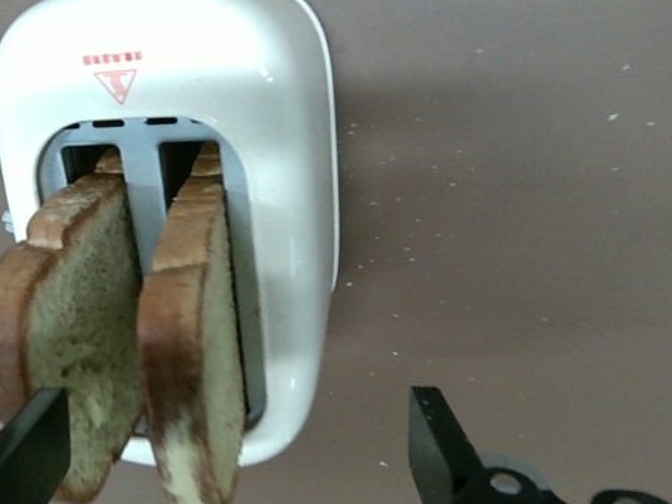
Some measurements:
The lateral shift required before the jaws line up with the white toaster is 39 mm to the left.
Relative to the gripper, the bread slice seen at (55, 324) is on the left.
In the eye-in-hand camera, the up/down gap between the gripper's aim and the white toaster is 100 mm up.
